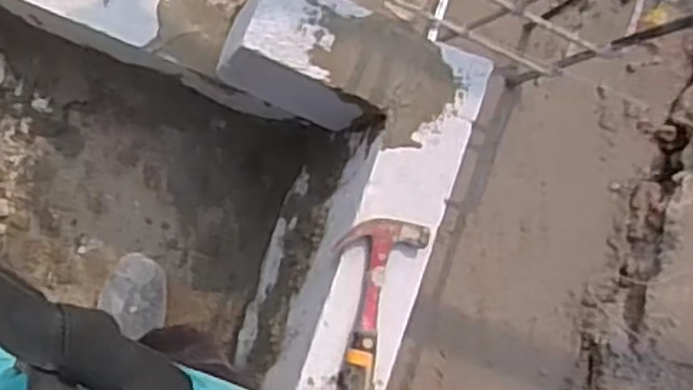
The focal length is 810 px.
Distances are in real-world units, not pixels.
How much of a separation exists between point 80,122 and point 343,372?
0.562 metres

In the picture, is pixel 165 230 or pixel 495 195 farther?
pixel 495 195

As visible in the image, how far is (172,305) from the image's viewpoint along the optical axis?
1182 mm

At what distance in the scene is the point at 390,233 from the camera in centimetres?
87.7

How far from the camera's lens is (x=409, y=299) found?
0.893 metres

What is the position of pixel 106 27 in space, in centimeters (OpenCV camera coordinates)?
(-30.3, -21.0, 97.3)

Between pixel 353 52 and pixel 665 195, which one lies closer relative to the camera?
pixel 353 52

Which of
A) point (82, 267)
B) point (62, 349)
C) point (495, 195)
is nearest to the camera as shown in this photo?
point (62, 349)

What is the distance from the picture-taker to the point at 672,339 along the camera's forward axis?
4.212 feet

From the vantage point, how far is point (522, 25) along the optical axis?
131.8 cm

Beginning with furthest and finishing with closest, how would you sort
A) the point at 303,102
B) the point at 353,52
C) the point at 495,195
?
the point at 495,195 → the point at 303,102 → the point at 353,52

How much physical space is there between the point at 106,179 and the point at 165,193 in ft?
0.296

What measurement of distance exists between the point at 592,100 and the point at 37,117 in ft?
2.835

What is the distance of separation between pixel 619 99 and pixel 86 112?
0.837 m

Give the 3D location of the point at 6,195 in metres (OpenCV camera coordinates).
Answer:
(-0.496, 0.001, 1.112)

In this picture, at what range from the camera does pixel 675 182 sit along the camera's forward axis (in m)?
1.324

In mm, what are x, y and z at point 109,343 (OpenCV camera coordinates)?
(-97, 61, 319)

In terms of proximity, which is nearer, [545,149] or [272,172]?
[272,172]

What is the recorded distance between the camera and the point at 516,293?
52.65 inches

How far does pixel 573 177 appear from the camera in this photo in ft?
4.417

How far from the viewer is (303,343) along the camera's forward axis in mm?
891

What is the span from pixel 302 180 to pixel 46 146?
0.381 meters

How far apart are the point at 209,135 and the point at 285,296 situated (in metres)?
0.310
